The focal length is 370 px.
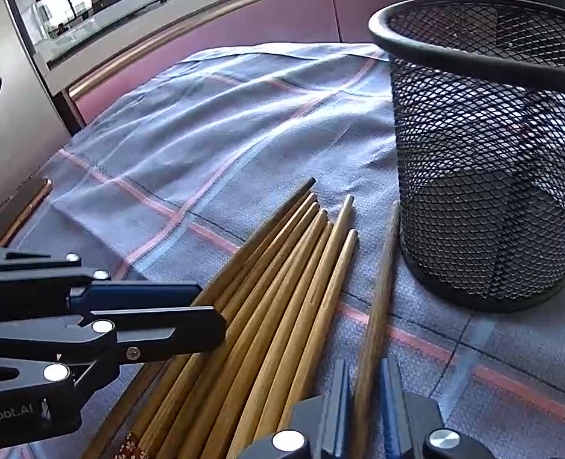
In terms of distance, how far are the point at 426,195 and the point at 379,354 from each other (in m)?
0.059

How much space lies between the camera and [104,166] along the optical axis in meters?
0.309

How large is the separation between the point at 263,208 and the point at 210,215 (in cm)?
3.2

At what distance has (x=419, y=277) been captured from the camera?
0.140 m

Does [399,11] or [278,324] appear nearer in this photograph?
[399,11]

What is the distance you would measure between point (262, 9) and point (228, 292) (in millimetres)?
802

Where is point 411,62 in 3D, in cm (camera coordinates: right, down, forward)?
(2.9, -4.1, 7.9)

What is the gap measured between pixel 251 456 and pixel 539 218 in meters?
0.100

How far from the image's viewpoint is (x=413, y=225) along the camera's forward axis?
133mm

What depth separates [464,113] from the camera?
0.081 metres

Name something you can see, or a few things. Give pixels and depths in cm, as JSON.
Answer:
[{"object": "single chopstick", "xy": [381, 272], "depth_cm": 14.7}]

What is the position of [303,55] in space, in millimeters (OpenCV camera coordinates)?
(13, -174, 343)

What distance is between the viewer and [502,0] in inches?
4.25

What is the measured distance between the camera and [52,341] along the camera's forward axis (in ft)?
0.292

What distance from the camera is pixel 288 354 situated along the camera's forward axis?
0.430ft

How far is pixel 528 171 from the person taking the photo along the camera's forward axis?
0.262 feet

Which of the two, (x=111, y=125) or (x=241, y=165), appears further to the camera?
(x=111, y=125)

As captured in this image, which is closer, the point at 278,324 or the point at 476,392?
the point at 476,392
